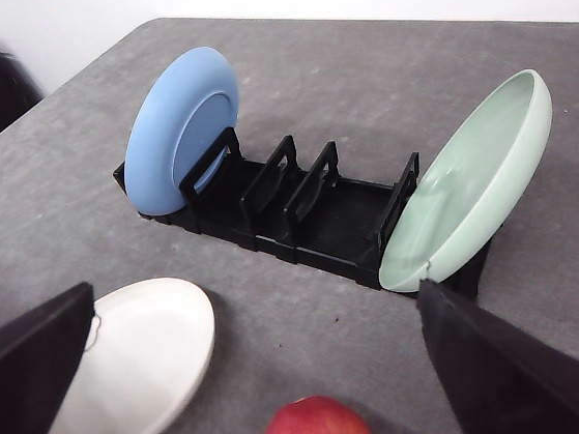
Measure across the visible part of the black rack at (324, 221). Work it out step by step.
Real span: about 22.4 cm
Opposite edges: (198, 160), (396, 221)
Span in the image = sqrt((396 - 198)^2 + (221 - 160)^2) = 207 px
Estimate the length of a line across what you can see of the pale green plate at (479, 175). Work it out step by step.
Real span: about 17.4 cm
Opposite edges: (399, 291), (544, 82)
Span in the image = sqrt((544 - 399)^2 + (291 - 82)^2) = 254 px
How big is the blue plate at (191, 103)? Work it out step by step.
Real span: about 18.3 cm
Opposite edges: (132, 203), (223, 58)
Span in the image = sqrt((223 - 132)^2 + (203 - 58)^2) = 171 px
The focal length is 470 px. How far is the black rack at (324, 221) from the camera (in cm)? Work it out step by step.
Depth = focal length * real span / span in the image = 470 * 22.4 / 207 = 50.9 cm
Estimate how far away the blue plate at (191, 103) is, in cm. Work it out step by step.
Depth = focal length * real span / span in the image = 470 * 18.3 / 171 = 50.3 cm
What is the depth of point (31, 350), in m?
0.091
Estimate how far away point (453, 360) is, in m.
0.104
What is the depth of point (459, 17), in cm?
71.3
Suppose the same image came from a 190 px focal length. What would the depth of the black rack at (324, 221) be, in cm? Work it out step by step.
Depth = focal length * real span / span in the image = 190 * 22.4 / 207 = 20.6 cm
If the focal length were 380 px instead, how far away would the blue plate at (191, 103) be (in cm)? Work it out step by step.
Depth = focal length * real span / span in the image = 380 * 18.3 / 171 = 40.7 cm
